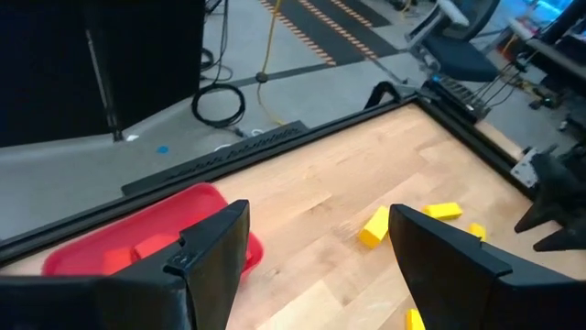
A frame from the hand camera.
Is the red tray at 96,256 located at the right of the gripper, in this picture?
No.
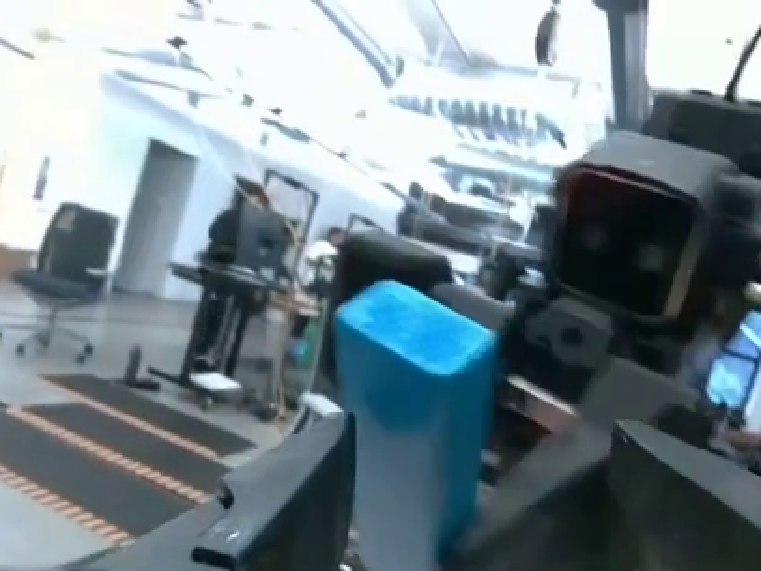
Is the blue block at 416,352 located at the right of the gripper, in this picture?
No.
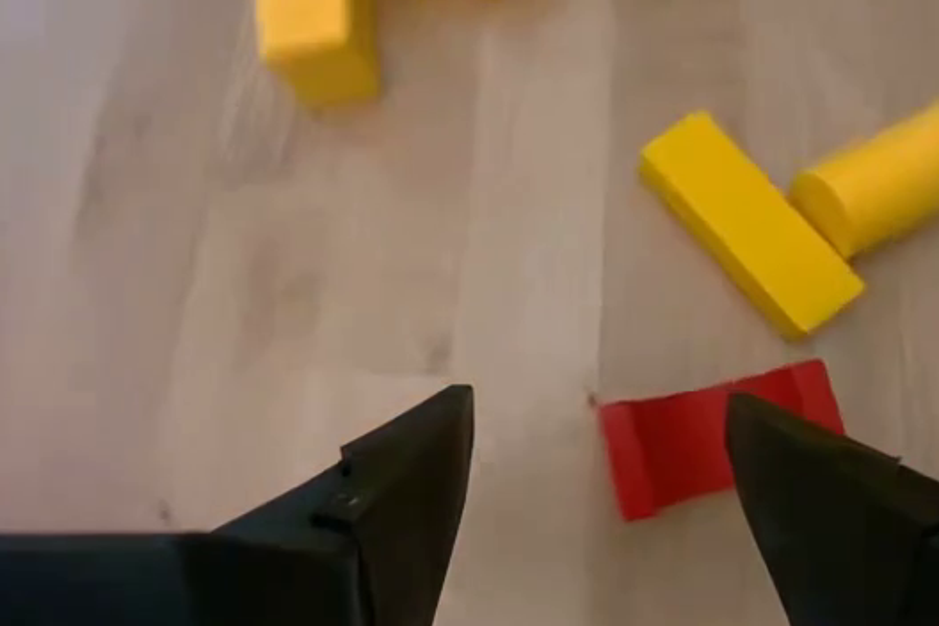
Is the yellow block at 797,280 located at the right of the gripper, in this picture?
Yes.
